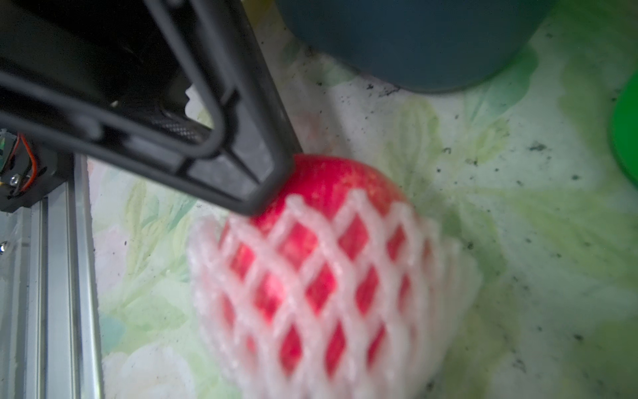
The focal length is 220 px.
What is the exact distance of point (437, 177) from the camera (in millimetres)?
104

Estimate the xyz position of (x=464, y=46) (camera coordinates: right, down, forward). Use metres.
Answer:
(0.058, -0.058, 0.086)

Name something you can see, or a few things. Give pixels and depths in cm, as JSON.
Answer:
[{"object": "counter", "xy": [517, 206], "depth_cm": 9.3}]

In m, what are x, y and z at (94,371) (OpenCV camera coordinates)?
(-0.130, 0.090, 0.131)

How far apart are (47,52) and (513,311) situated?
0.571ft

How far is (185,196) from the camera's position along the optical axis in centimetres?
14.4

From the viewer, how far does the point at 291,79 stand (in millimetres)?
144

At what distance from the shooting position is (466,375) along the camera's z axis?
8.4 cm

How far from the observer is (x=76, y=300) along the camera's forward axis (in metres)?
0.150

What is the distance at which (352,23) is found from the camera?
98 millimetres

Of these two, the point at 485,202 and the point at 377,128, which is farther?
the point at 377,128

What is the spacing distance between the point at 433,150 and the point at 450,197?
0.076 ft

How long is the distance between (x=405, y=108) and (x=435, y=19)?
41mm

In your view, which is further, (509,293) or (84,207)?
(84,207)

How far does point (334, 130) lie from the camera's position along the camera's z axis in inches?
4.95

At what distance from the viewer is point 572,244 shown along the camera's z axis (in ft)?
0.280

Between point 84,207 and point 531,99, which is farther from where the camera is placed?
point 84,207
